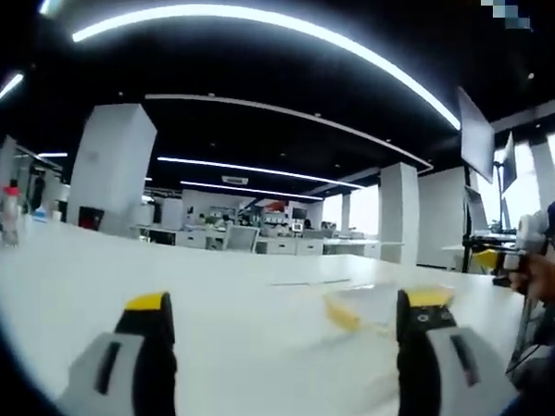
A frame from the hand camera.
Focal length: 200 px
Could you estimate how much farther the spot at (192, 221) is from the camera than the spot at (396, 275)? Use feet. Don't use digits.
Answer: fifteen feet
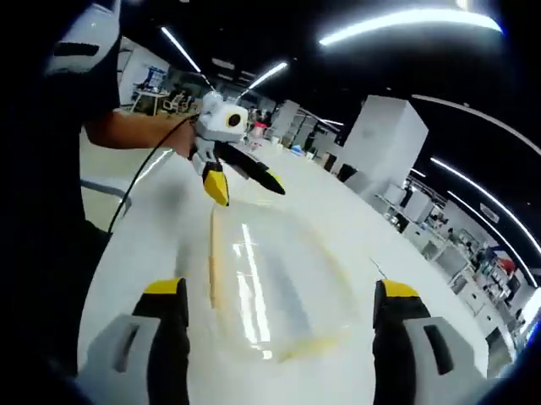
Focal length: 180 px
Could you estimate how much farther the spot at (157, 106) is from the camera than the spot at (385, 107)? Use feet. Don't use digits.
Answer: five feet
